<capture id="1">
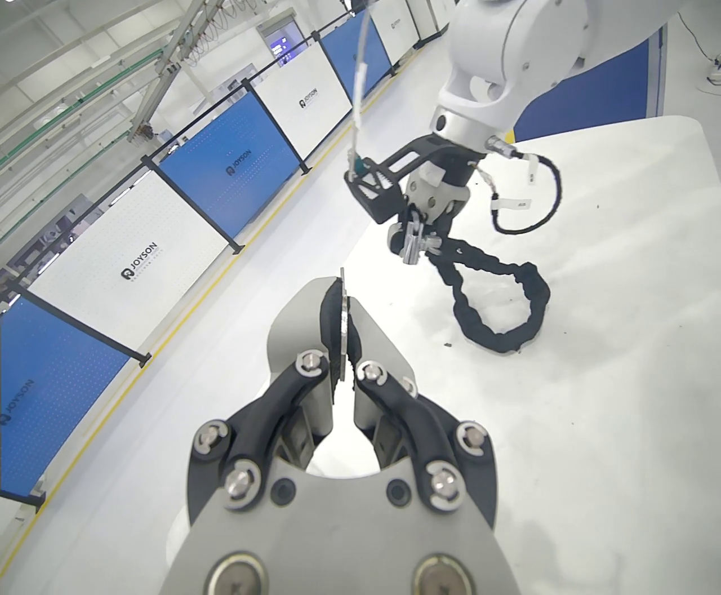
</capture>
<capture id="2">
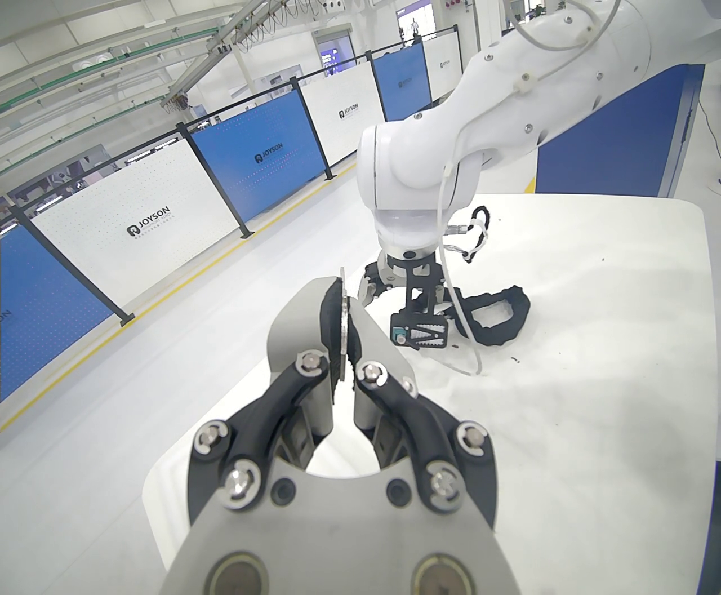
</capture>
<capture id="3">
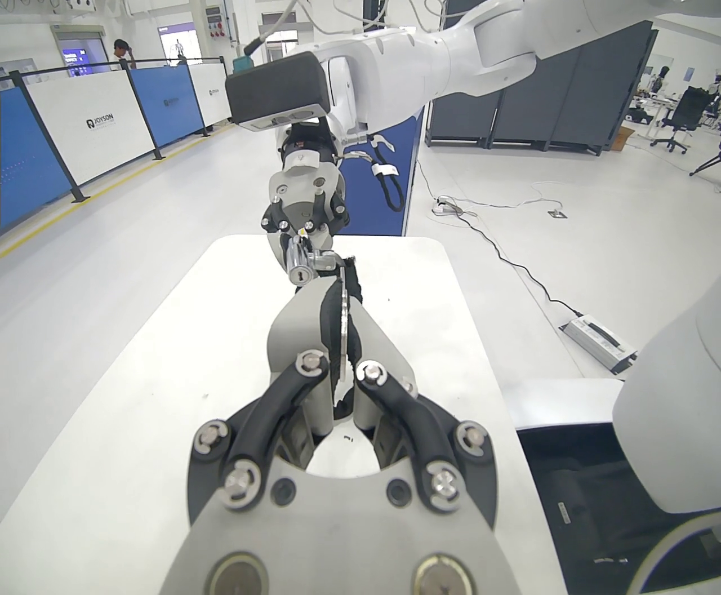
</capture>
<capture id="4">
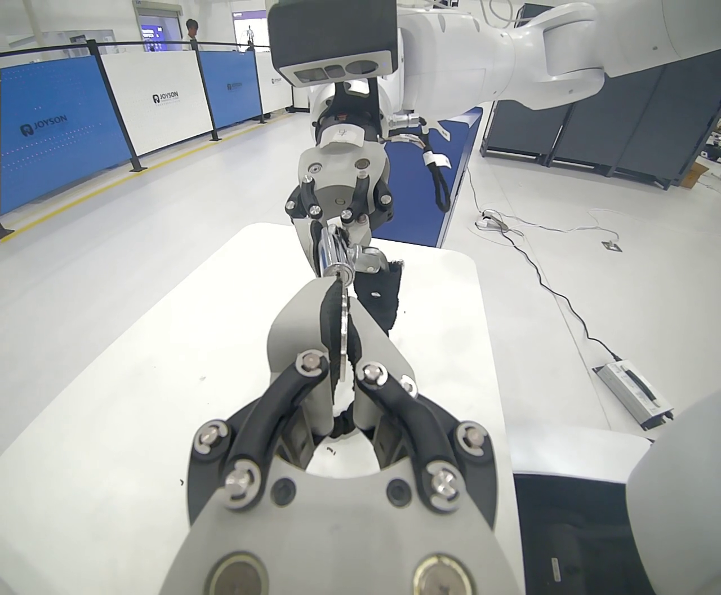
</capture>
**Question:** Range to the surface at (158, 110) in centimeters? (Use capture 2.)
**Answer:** 424.4

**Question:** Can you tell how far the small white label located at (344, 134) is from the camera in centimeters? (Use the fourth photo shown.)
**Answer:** 21.5

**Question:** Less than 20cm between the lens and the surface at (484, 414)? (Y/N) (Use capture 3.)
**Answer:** N

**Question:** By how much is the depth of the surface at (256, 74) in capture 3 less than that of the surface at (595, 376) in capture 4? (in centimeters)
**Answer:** 92.2

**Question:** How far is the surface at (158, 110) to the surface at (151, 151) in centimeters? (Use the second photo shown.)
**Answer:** 315.4

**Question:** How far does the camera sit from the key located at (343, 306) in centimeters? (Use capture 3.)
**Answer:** 12.2

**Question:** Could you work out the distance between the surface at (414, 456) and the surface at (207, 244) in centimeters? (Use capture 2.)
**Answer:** 310.1

